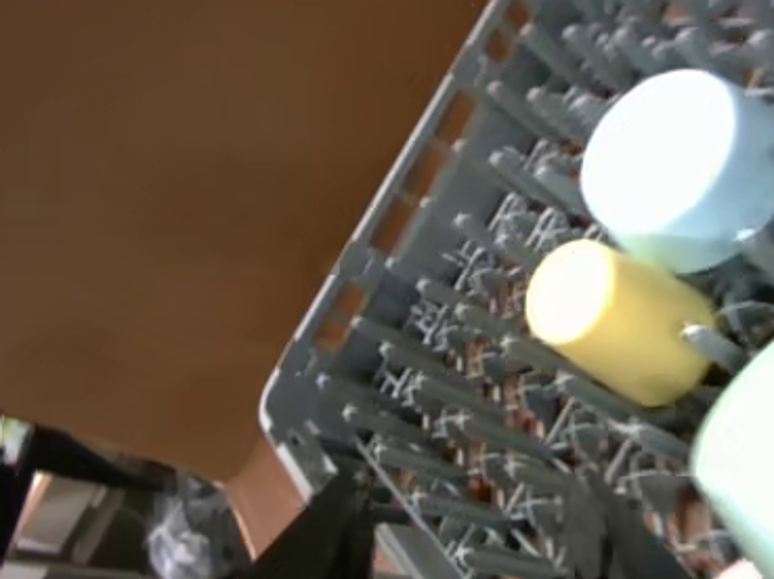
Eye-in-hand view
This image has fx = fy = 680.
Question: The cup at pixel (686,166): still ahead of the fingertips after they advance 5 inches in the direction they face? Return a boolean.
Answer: true

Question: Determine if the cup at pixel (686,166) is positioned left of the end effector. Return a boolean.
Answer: false

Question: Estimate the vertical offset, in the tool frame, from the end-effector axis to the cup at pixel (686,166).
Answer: 1.4 inches down

